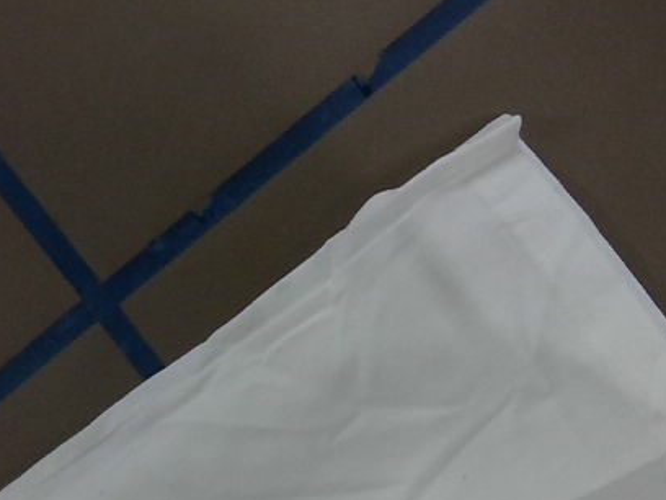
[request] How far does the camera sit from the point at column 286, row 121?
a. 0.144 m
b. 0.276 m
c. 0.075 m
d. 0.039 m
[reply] b
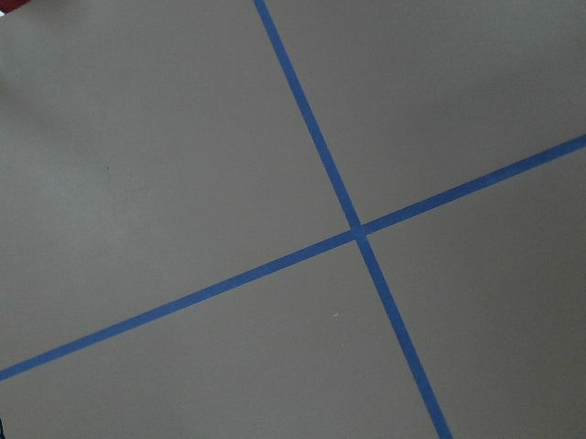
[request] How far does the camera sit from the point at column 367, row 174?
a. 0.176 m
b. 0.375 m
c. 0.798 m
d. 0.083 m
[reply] b
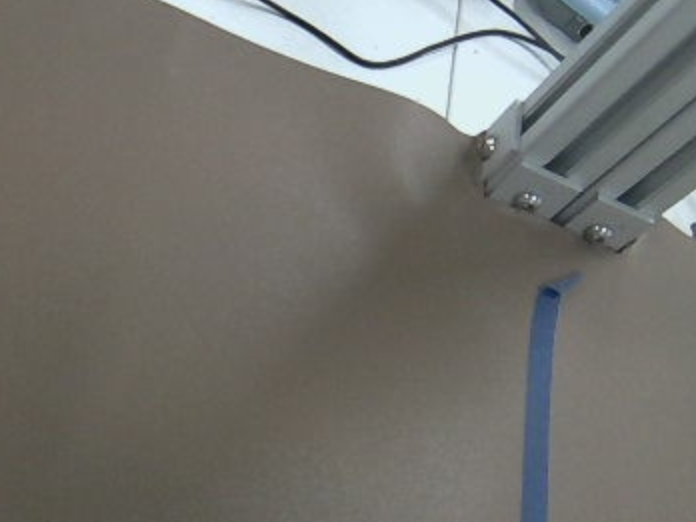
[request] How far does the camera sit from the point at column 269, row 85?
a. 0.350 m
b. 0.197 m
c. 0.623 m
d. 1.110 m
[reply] a
